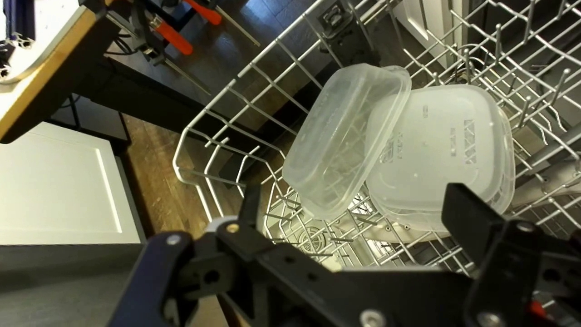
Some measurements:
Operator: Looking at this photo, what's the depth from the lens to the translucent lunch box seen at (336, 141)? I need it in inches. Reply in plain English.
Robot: That's 15.8 inches.
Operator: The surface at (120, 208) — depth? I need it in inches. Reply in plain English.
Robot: It's 51.3 inches away.
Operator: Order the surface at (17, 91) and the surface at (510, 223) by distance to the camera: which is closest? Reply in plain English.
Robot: That's the surface at (510, 223).
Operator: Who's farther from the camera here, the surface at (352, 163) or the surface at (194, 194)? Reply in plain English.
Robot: the surface at (194, 194)
